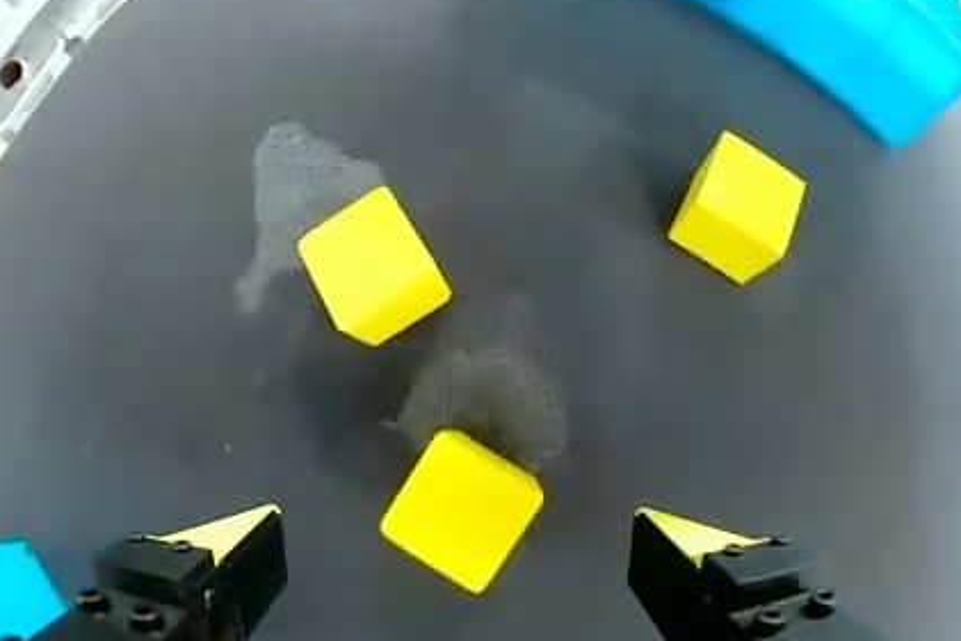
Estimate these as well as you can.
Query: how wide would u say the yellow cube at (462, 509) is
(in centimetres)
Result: About 3.1 cm.
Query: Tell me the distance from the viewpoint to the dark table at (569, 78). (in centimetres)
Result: It's 16.0 cm away.
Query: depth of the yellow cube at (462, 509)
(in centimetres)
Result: Roughly 10.8 cm from the viewpoint.
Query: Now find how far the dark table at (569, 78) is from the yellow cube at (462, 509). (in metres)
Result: That's roughly 0.154 m.
